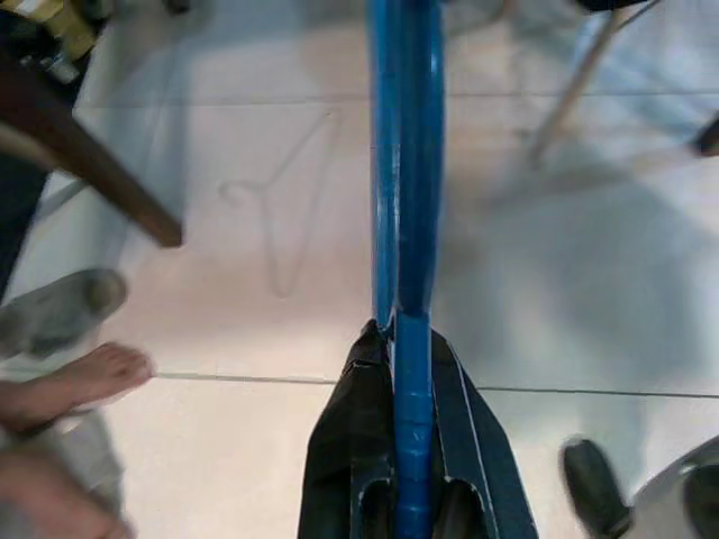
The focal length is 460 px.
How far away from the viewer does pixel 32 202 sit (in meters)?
0.877

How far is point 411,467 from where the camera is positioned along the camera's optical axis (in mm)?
67

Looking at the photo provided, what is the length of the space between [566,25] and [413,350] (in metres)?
1.059

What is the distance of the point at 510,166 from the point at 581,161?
5.23 inches

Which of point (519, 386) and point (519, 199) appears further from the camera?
point (519, 199)

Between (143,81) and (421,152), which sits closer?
(421,152)

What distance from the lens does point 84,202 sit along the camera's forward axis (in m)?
0.879

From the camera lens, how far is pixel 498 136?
84.6 centimetres

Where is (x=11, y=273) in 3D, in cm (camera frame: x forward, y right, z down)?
(84.4, -65.3, 0.7)

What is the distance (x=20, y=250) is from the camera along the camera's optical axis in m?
0.857

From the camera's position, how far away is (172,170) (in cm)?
88.2

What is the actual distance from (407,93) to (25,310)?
92.2 centimetres

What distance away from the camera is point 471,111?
86.0 centimetres

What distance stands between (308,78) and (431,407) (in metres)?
0.942

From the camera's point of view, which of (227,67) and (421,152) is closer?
(421,152)

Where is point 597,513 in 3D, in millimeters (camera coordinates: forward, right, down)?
(567, 297, 308)

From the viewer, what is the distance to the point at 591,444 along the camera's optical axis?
0.623 metres

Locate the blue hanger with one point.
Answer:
[403,156]
